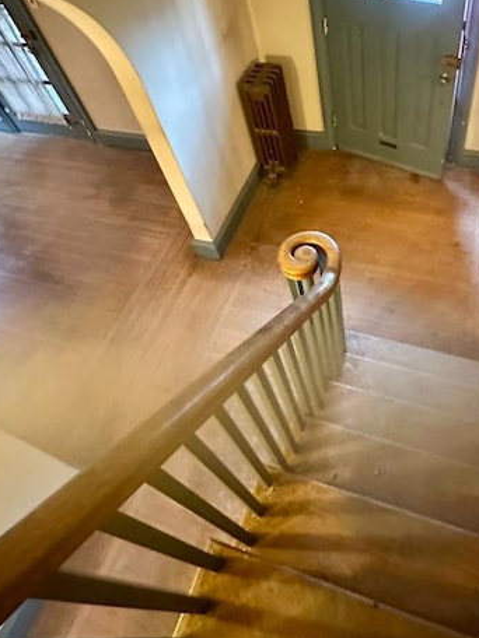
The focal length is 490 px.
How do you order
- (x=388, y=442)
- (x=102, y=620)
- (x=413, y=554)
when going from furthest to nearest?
(x=102, y=620) → (x=388, y=442) → (x=413, y=554)

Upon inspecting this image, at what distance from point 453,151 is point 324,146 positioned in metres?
0.93

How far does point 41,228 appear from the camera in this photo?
3.63 metres

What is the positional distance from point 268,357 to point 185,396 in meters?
0.27

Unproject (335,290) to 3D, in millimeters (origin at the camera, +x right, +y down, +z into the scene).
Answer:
(339, -111, 1678)

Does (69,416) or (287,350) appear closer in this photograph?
(287,350)

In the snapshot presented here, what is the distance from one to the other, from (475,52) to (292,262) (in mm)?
1915

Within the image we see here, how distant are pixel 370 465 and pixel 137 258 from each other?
2095mm

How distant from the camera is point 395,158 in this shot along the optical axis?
3.12 m

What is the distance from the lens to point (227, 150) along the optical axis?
297 centimetres

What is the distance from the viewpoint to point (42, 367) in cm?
303

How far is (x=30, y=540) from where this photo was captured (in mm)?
729

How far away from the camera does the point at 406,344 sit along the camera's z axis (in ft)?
7.99

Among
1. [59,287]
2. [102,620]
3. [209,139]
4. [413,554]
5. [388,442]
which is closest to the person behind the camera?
[413,554]

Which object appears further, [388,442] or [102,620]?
[102,620]

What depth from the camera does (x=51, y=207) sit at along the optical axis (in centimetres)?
373

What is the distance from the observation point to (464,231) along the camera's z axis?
2817mm

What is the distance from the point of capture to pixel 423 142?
2.88 metres

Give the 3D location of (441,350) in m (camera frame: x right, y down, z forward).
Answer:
(1.05, 0.15, 2.47)

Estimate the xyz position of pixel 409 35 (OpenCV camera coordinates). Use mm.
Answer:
(956, -1604, 2376)

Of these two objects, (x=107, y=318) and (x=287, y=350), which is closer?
(x=287, y=350)

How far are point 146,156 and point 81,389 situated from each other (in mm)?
1867

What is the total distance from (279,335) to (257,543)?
0.70 meters
